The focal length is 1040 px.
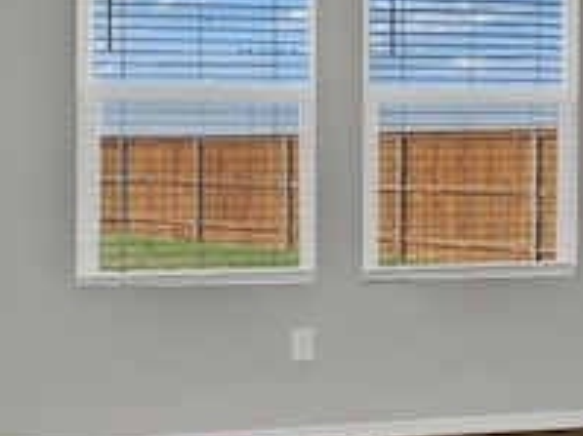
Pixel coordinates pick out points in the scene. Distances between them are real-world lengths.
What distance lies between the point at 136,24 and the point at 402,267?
1.36 meters

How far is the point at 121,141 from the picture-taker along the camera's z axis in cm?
409

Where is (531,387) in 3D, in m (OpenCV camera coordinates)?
(0.98, 0.70, 4.13)

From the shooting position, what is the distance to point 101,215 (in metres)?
4.09

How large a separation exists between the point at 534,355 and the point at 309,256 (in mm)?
1000

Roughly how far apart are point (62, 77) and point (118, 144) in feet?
1.01

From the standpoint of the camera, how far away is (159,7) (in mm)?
4057

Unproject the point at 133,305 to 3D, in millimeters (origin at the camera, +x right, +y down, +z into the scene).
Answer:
(-575, 334, 4096)

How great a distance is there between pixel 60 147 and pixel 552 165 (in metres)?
1.89

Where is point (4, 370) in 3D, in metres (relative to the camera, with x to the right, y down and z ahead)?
(-1.03, 0.56, 4.09)

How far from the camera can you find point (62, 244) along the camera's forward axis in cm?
407

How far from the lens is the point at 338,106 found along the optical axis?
4.07 meters

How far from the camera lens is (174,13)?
4059 mm

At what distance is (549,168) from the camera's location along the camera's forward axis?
4.14m

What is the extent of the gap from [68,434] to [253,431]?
2.21ft

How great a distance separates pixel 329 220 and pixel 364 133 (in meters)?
0.37

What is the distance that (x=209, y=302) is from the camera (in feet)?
13.5

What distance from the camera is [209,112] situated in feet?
13.4
